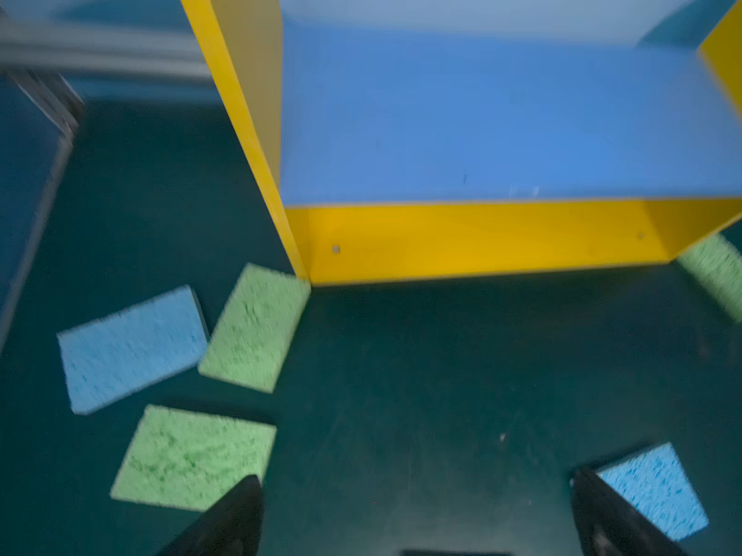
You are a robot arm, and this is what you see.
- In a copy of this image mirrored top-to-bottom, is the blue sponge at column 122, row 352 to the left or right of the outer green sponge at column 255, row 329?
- left
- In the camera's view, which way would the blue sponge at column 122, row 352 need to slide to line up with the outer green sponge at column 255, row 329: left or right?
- right
